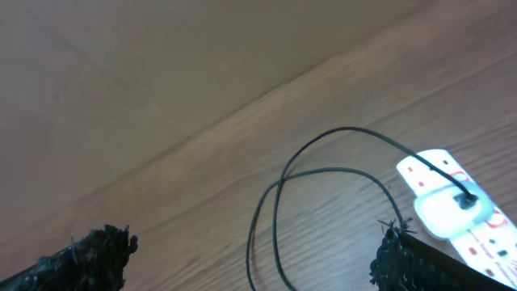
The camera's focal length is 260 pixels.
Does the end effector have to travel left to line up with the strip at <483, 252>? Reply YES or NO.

NO

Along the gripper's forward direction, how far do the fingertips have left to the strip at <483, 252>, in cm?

13.6

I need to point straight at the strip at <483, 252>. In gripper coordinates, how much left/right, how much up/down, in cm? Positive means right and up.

24.3, -15.1

